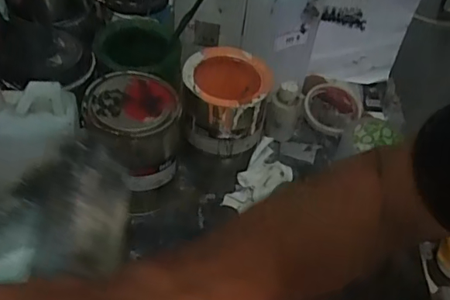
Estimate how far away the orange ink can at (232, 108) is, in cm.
65.0
